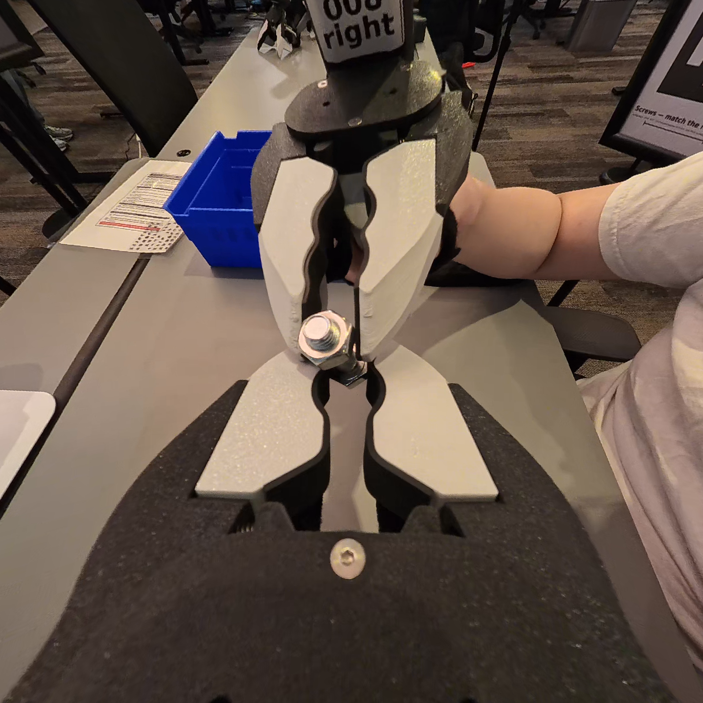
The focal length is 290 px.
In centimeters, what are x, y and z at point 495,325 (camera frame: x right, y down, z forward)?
(18.5, -3.3, 37.8)

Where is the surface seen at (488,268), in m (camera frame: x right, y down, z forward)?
(0.167, -0.101, 0.358)

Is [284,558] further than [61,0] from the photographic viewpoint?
No

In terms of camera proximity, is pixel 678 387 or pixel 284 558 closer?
pixel 284 558

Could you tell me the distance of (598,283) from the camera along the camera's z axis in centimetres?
135.5

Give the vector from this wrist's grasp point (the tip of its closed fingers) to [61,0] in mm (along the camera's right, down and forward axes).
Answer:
(-711, -854, 580)

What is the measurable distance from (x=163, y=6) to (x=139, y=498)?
15.660 ft

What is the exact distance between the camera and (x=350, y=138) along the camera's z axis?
0.130 m

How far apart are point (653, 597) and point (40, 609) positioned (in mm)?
491

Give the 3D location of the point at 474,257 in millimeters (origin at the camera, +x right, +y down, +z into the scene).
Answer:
(142, -108, 341)

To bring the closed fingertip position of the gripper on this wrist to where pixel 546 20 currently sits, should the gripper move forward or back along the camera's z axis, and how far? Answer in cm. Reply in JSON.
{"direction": "forward", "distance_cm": 334.0}

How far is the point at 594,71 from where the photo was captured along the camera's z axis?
266.4cm

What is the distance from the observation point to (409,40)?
0.139m

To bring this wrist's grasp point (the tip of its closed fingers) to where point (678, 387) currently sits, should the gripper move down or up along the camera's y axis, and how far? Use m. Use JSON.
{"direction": "down", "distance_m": 0.040}

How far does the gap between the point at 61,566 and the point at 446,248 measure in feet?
1.291

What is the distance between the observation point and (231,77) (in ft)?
3.253

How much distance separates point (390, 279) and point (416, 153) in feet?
0.195

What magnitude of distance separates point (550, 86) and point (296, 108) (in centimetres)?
363.7

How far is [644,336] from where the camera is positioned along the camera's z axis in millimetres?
1208

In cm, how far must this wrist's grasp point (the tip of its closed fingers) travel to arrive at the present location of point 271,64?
138.0

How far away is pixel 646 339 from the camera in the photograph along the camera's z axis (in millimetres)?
1195

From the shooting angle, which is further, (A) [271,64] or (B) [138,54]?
(A) [271,64]

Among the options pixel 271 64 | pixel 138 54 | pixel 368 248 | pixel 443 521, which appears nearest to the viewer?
pixel 443 521

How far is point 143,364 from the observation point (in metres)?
0.361

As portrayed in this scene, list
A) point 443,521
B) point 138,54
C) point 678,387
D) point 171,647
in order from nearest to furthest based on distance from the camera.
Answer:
point 171,647
point 443,521
point 678,387
point 138,54

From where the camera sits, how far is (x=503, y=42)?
137.8cm

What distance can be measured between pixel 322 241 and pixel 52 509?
370 millimetres
